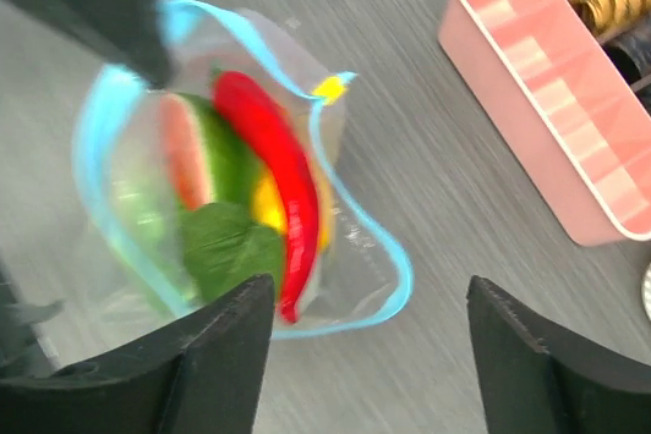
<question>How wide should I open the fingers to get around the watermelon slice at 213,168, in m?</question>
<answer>0.042 m.</answer>
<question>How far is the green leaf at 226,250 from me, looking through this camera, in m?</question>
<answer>0.249 m.</answer>
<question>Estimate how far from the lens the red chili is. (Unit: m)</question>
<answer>0.245 m.</answer>
